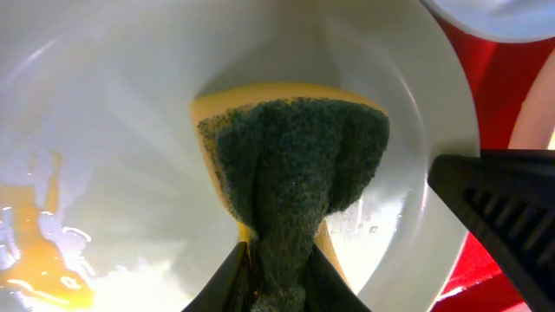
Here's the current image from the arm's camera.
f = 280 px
quick one: x, y, z of the grey-and-yellow sponge from the camera in centimeters? axes x right, y down, z forward. (0.4, -0.4, 6.9)
